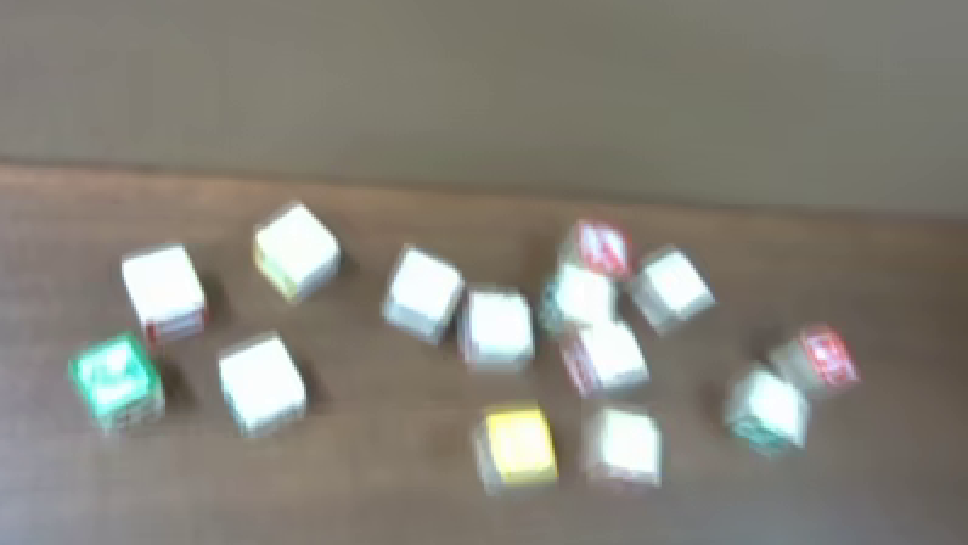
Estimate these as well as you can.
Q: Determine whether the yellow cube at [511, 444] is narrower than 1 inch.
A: no
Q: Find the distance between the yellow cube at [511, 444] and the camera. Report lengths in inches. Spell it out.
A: fifteen inches
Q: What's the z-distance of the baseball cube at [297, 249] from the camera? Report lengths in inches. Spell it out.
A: sixteen inches
